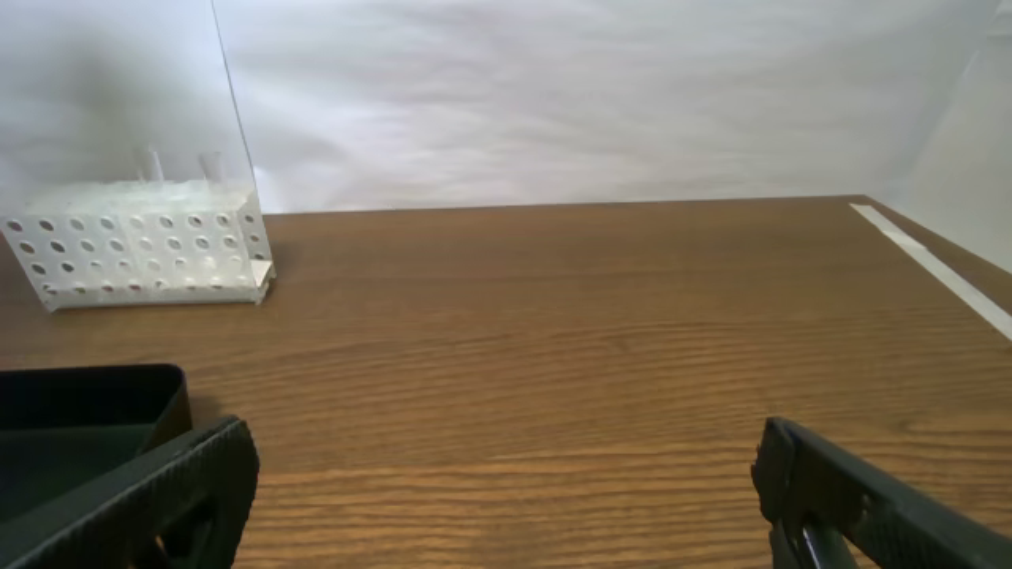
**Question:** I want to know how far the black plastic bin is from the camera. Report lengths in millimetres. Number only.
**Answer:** 315

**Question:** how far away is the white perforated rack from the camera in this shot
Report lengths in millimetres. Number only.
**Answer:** 410

